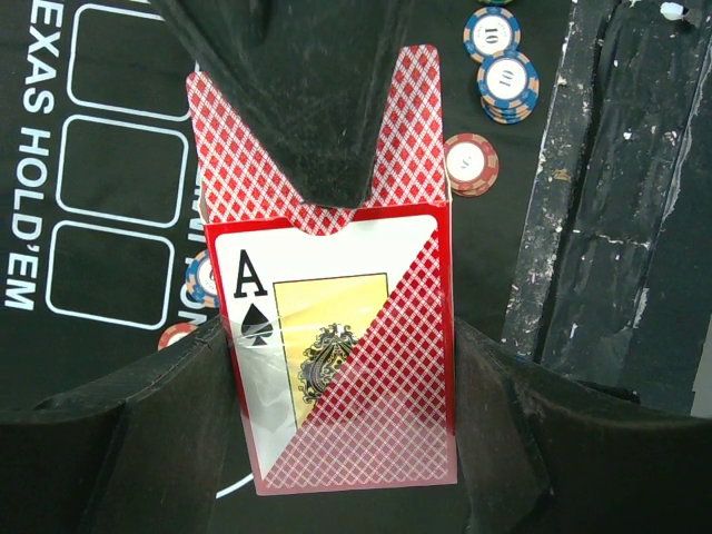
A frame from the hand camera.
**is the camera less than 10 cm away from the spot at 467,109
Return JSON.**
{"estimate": false}

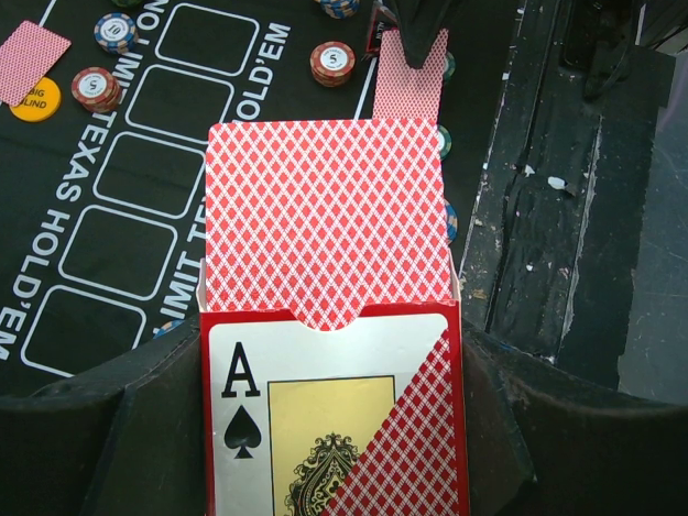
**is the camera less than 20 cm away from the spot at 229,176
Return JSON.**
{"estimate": true}

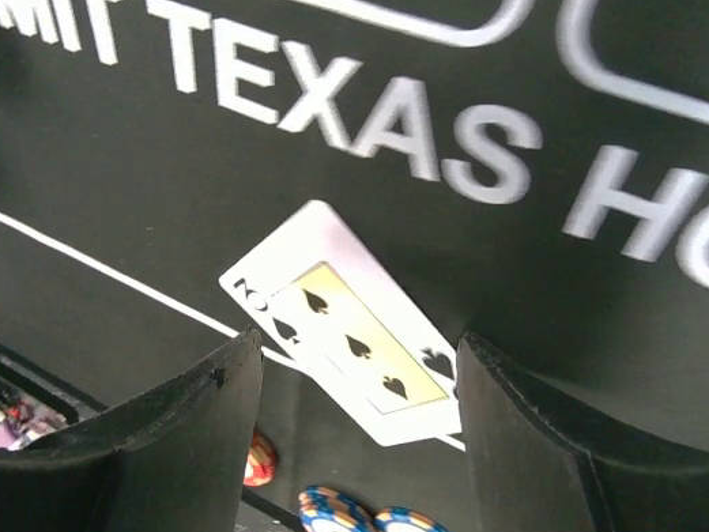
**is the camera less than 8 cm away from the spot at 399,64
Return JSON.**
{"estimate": false}

